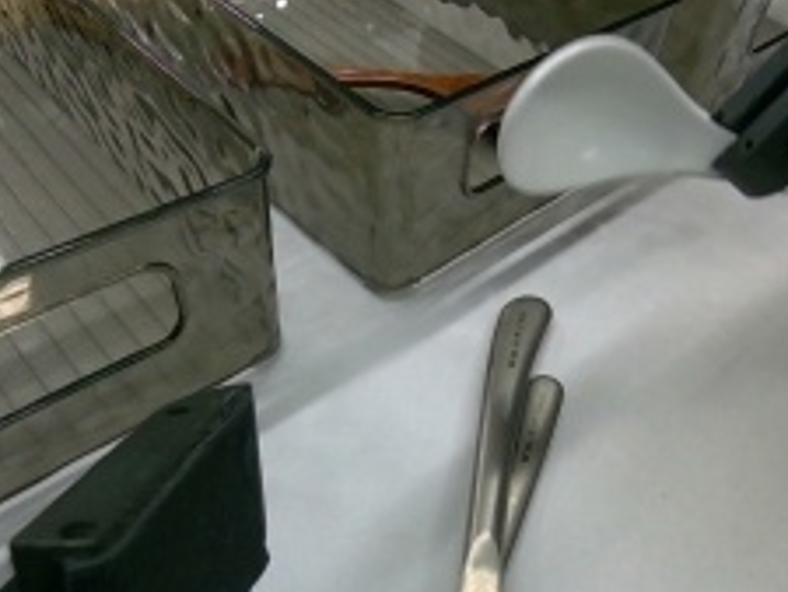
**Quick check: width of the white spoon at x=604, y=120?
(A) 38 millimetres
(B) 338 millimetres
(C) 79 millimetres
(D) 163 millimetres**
A

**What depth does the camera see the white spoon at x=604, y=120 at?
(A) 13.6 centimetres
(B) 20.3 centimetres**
B

